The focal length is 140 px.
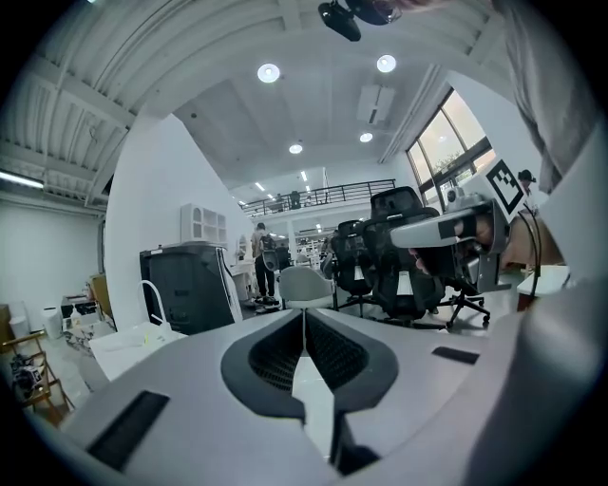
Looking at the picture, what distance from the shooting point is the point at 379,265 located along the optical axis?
3.203ft

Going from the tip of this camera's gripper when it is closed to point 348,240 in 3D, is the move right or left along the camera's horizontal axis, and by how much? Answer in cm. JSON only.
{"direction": "right", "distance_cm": 49.2}

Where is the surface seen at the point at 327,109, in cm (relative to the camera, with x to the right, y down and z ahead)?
(84.1, -470.9, 400.9)

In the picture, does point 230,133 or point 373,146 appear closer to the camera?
point 230,133

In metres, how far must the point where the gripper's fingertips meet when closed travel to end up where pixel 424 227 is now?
0.140

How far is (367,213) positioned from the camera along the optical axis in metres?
6.092

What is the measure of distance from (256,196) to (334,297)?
751.6 centimetres

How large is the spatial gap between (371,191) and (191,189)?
21.975 feet

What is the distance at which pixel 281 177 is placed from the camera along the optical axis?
267.27 inches

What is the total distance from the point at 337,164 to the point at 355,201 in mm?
2051

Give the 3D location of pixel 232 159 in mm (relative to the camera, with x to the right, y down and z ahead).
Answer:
(-3499, -4002, 6059)

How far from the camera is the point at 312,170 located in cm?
652.8

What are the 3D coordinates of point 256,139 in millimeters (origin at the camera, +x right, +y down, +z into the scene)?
(-2023, -4358, 5173)

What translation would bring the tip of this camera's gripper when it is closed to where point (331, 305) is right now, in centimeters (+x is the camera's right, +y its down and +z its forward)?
(23.2, 50.8, 107.2)

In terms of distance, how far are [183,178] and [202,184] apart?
515 millimetres

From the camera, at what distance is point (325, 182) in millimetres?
6561

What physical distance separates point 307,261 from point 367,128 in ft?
19.560

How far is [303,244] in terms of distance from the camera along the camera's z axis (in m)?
6.830

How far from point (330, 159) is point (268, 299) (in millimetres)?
6508

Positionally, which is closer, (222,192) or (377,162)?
(222,192)

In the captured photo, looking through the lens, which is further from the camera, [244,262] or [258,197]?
[258,197]

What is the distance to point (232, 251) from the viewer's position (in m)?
3.343

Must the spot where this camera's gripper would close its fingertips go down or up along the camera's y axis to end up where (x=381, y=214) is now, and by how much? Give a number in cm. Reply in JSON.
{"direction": "up", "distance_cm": 23.4}

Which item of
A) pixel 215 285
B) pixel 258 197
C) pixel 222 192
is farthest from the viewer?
pixel 258 197

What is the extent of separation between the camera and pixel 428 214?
676 millimetres

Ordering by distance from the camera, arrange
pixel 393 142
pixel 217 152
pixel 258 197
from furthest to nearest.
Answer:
1. pixel 258 197
2. pixel 217 152
3. pixel 393 142

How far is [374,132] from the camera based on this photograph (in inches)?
187.05
